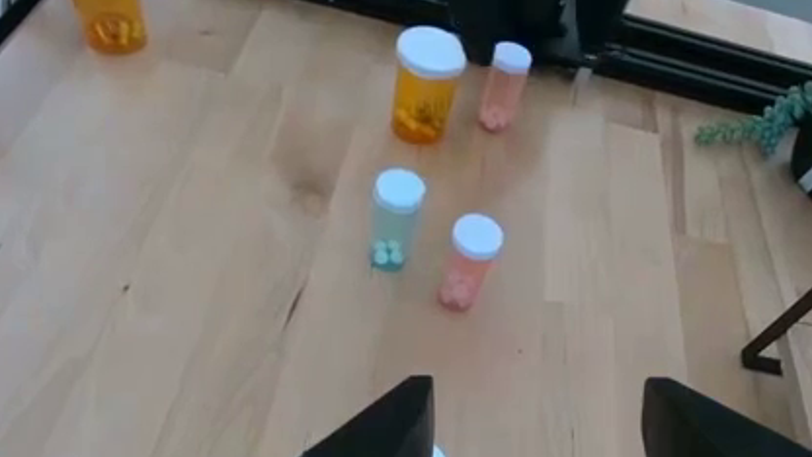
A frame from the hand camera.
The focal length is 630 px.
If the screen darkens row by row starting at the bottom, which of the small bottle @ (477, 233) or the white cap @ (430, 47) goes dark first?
the small bottle
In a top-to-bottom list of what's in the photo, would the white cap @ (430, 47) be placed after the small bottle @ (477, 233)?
no
